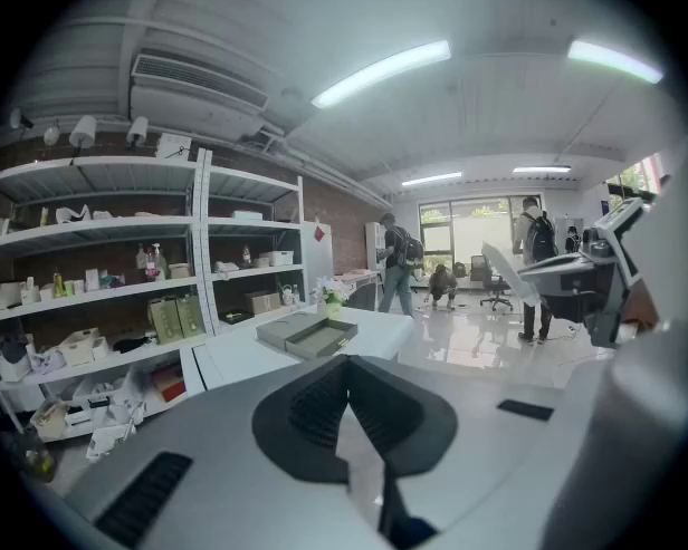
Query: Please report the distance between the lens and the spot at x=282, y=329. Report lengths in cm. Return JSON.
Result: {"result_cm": 57.4}
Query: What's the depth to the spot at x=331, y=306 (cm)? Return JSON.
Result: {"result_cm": 79.6}
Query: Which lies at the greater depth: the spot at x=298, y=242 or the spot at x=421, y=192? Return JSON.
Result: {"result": "spot at x=421, y=192"}
